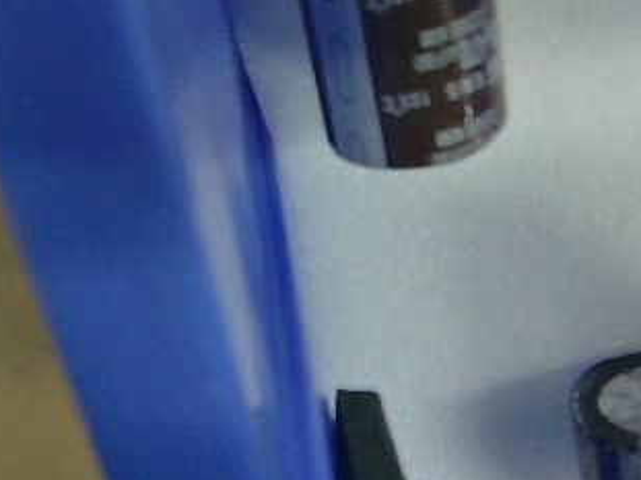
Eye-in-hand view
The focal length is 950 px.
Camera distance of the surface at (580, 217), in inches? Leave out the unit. 7.4
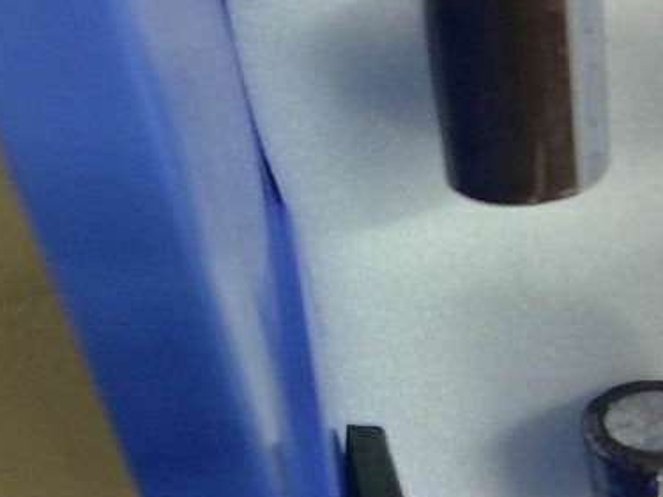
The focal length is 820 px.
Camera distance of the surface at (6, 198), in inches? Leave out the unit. 8.2
